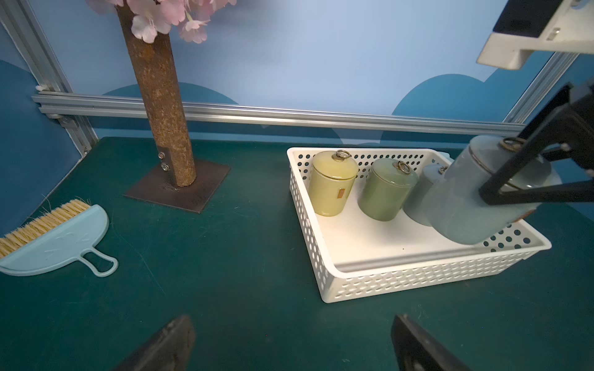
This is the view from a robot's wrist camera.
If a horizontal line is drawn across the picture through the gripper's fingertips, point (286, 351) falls below it.
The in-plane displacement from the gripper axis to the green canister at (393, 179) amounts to 163 millimeters right and 36 millimeters down.
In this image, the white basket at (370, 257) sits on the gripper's right.
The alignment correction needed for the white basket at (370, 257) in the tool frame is 122 millimeters right and 133 millimeters down.
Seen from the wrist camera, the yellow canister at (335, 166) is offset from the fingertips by 68 millimeters right.
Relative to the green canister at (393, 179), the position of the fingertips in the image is lower.
